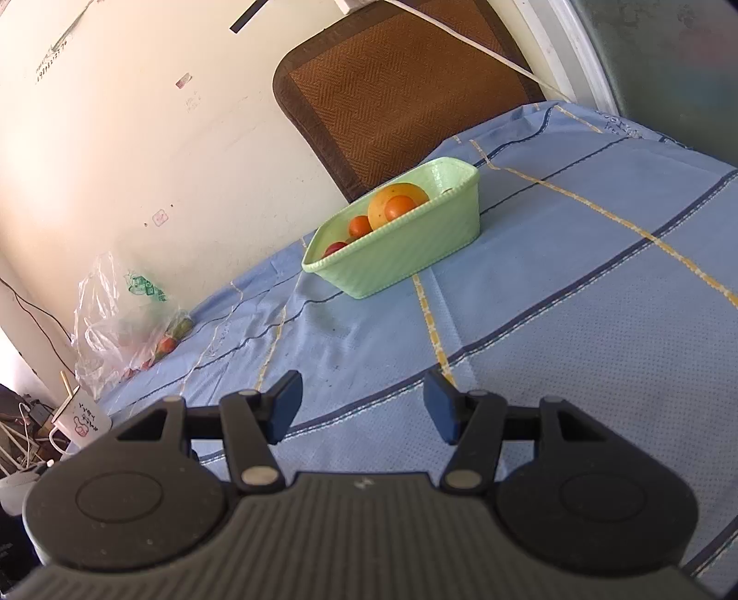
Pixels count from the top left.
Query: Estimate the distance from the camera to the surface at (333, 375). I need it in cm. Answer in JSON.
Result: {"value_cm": 23.8}
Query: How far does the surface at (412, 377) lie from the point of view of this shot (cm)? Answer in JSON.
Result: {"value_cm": 19.5}
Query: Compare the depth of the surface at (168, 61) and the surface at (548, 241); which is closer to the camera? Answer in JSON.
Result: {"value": "surface at (548, 241)"}
